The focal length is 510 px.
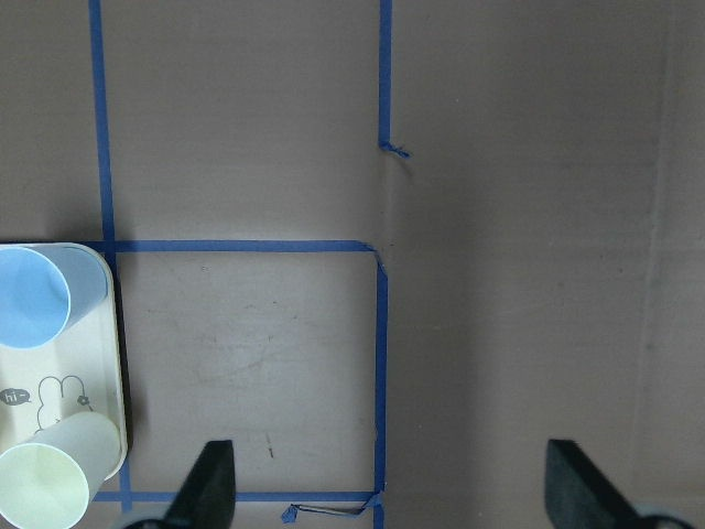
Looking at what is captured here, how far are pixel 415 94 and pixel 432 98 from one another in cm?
1.5

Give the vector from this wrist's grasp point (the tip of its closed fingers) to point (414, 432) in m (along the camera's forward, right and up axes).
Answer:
(0.317, 0.043, -0.097)

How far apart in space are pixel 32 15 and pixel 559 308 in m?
0.515

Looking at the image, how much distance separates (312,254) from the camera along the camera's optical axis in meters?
0.452

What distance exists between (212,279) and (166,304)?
4.7cm

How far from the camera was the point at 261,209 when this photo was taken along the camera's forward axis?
1.463 ft

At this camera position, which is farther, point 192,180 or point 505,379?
point 505,379

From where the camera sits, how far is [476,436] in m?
0.478

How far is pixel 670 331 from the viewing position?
0.465 meters

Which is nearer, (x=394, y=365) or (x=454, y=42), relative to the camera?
(x=454, y=42)

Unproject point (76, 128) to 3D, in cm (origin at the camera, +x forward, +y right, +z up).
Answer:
(43.5, -23.7, 11.8)

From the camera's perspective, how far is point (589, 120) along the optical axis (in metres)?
0.437

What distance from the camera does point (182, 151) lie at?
0.438 m

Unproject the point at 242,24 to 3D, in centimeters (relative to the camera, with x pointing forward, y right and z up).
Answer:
(42.4, -9.3, 20.1)

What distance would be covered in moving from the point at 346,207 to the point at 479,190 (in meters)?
0.117

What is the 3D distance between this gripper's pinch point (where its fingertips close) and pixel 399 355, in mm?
308

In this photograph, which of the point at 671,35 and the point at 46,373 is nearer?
the point at 671,35

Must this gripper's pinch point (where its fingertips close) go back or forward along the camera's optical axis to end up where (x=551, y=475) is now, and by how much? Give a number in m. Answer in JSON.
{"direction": "back", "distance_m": 0.019}

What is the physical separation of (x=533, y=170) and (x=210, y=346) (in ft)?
1.069

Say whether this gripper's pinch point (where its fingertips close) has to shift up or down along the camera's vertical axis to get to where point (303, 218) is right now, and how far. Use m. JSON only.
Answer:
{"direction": "up", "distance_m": 0.099}

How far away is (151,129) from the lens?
0.435m

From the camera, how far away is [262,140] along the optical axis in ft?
1.434

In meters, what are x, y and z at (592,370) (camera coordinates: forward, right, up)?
(0.470, 0.218, -0.096)

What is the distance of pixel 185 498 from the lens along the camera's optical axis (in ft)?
0.373

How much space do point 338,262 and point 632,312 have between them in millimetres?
270
